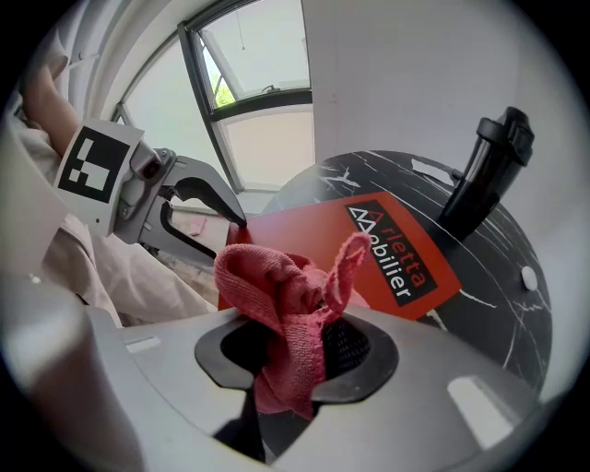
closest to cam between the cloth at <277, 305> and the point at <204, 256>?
The cloth at <277, 305>.
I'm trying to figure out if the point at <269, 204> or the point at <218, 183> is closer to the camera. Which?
The point at <218, 183>.
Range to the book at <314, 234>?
15.9cm.
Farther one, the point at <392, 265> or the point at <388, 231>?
The point at <388, 231>.
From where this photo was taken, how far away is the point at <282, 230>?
16.9cm.
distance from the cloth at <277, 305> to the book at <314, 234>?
9.4cm.
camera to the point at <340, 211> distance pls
17.7cm.
